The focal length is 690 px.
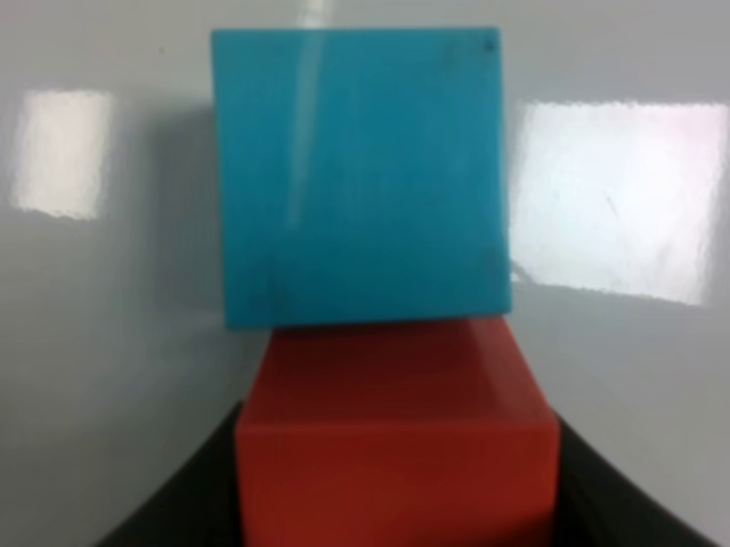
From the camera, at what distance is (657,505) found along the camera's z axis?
0.315 ft

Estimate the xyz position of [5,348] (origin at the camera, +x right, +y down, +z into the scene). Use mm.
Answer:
(-90, 18, 175)

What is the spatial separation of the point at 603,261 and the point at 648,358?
0.091 ft

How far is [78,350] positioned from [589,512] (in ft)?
0.420

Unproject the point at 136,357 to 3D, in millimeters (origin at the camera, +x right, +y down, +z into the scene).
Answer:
(-58, 21, 177)

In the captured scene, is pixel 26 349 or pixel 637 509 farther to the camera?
pixel 26 349

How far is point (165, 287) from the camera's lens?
17.6 centimetres

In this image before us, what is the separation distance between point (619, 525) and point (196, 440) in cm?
11.0

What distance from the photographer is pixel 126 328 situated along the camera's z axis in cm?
17.6

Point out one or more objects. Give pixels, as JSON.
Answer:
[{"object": "teal cube", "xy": [359, 171]}, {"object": "red cube", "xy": [396, 433]}]

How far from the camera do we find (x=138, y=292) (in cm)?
17.6

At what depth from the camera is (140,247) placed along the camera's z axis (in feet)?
0.576

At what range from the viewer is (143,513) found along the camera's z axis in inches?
3.97

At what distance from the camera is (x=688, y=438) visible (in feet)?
0.597

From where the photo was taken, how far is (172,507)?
0.354ft

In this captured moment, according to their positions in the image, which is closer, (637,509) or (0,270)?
(637,509)
